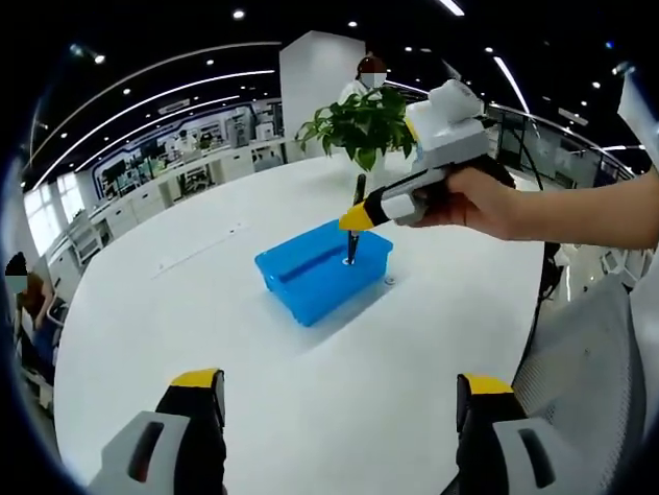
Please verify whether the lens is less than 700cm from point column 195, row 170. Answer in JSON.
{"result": true}
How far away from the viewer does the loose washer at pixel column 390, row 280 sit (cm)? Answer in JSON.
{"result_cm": 31.9}
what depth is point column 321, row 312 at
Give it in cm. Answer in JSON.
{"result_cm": 26.4}
